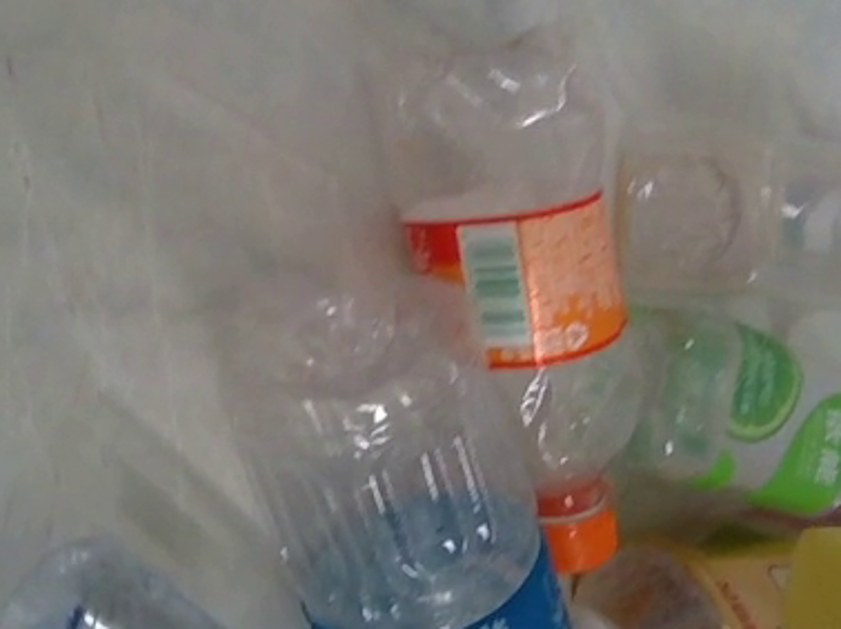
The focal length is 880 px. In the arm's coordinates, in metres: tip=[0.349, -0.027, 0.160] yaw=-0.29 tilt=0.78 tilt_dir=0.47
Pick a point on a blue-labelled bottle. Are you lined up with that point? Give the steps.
Blue-labelled bottle: pixel (419, 556)
Spot straight below the gripper: (5, 423)
Gap right in the image ≈ 0.077 m
Gap up in the image ≈ -0.030 m
Image right, in the arm's axes = (cos(yaw), sin(yaw)) = (cos(-0.29), sin(-0.29)) = (0.958, -0.286)
Image up, in the arm's axes = (-sin(yaw), cos(yaw)) = (0.286, 0.958)
Move = gap right · image right + gap up · image up = 0.077 · (0.958, -0.286) + (-0.030) · (0.286, 0.958) = (0.065, -0.051) m
New position = tip + move = (0.349, -0.027) + (0.065, -0.051) = (0.414, -0.078) m
Length of the move = √(0.065² + (-0.051)²) = 0.083 m
Lined up (within 0.02 m)? 0.083 ≥ 0.02, so no
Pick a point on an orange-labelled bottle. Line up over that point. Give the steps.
Orange-labelled bottle: pixel (512, 267)
Spot straight below the gripper: (5, 423)
Gap right in the image ≈ 0.110 m
Gap up in the image ≈ 0.036 m
Image right, in the arm's axes = (cos(yaw), sin(yaw)) = (cos(-0.29), sin(-0.29)) = (0.958, -0.286)
Image up, in the arm's axes = (-sin(yaw), cos(yaw)) = (0.286, 0.958)
Move = gap right · image right + gap up · image up = 0.110 · (0.958, -0.286) + 0.036 · (0.286, 0.958) = (0.116, 0.003) m
New position = tip + move = (0.349, -0.027) + (0.116, 0.003) = (0.465, -0.024) m
Length of the move = √(0.116² + 0.003²) = 0.116 m
Lined up already (within 0.02 m)? 0.116 ≥ 0.02, so no
